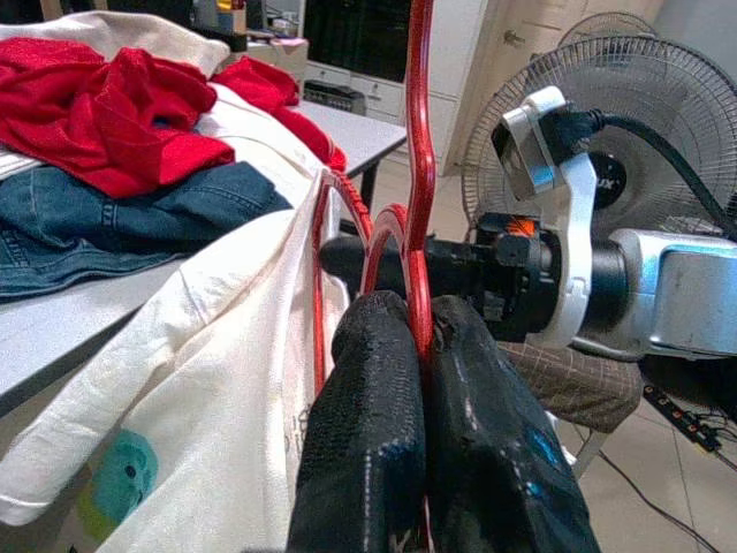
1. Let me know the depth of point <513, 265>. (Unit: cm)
Approx. 20.7 cm
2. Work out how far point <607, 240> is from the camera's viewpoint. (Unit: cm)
Approx. 22.2 cm
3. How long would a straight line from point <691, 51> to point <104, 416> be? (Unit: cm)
Approx. 87.9 cm
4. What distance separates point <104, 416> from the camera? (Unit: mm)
Approx. 281 mm
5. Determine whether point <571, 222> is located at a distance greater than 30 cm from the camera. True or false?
False
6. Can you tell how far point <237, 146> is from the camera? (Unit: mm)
Approx. 527 mm
